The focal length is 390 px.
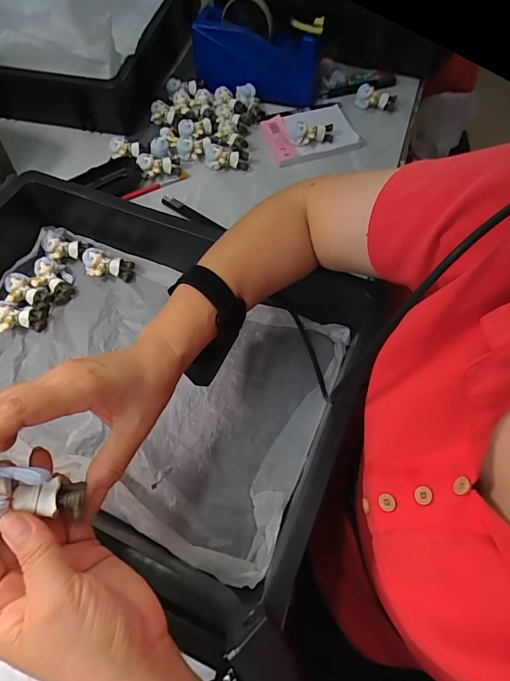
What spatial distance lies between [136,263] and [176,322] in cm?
21.9

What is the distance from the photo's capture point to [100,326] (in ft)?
1.50

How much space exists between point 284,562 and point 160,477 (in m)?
0.15

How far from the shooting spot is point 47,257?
48.8 centimetres

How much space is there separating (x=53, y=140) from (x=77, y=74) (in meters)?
0.12

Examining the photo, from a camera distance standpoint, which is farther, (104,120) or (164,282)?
(104,120)

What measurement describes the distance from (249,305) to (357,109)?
39.8 centimetres

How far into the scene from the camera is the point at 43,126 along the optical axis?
597 mm

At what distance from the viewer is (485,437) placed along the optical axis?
22.7cm

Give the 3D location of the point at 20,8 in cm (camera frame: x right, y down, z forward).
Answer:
(-28.7, -40.7, 48.3)

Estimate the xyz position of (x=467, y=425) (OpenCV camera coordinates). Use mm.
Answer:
(127, 51, 236)

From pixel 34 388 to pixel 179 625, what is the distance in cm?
17.8

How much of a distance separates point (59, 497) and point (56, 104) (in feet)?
1.83

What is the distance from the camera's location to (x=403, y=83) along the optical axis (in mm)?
577

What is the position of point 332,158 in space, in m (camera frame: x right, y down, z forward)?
(0.108, -0.255, 0.552)

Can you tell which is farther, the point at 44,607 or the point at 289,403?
the point at 289,403

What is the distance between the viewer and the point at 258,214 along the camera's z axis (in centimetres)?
34.9

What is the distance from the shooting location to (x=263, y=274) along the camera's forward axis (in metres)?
0.34

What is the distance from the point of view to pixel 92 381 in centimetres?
24.2

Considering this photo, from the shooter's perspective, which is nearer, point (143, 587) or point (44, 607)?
point (44, 607)

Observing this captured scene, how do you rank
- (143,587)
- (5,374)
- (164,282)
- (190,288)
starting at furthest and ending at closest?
(164,282) > (5,374) > (190,288) > (143,587)

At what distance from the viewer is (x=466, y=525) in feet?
0.75

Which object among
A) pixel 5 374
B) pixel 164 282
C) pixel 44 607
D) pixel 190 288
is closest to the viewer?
pixel 44 607
